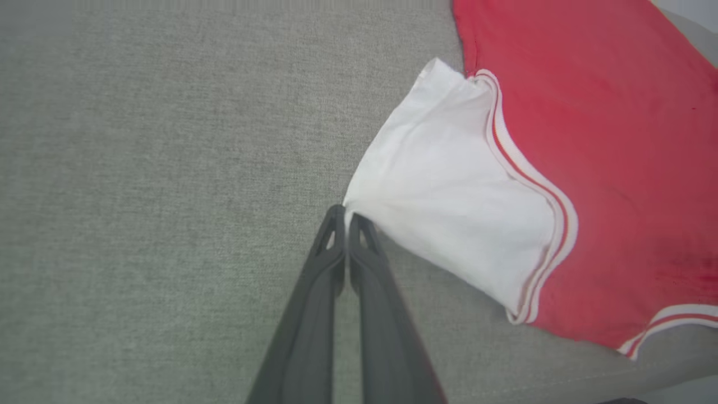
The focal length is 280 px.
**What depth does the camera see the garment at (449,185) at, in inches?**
6 inches or so.

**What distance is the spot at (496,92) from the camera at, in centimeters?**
19 centimeters from the camera.

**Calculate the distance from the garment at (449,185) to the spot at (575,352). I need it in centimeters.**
Somewhere around 12 centimeters.

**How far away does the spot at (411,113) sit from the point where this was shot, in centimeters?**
I'd estimate 17 centimeters.

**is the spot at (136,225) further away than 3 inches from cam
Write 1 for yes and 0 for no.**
1

